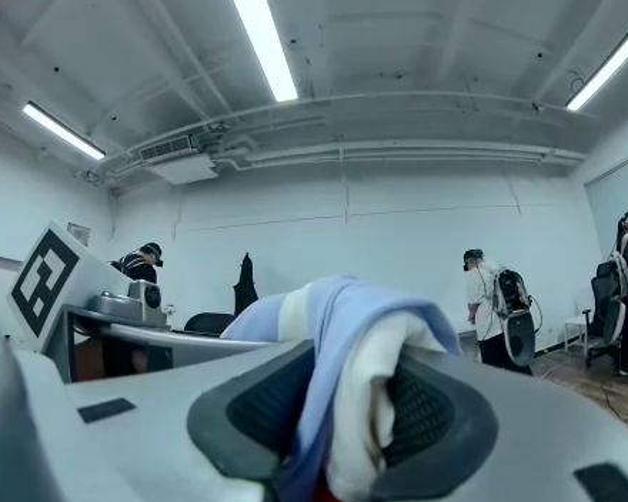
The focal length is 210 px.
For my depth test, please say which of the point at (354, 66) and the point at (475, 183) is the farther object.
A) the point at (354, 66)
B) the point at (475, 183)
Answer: B)
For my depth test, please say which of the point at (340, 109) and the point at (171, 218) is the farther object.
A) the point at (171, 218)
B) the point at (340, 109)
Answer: A)
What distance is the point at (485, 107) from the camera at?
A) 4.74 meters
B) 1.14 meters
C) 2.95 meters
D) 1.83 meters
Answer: D)
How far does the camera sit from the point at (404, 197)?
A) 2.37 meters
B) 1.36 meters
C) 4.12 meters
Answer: A)
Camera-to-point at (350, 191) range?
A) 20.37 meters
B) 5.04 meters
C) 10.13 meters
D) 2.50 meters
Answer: D)
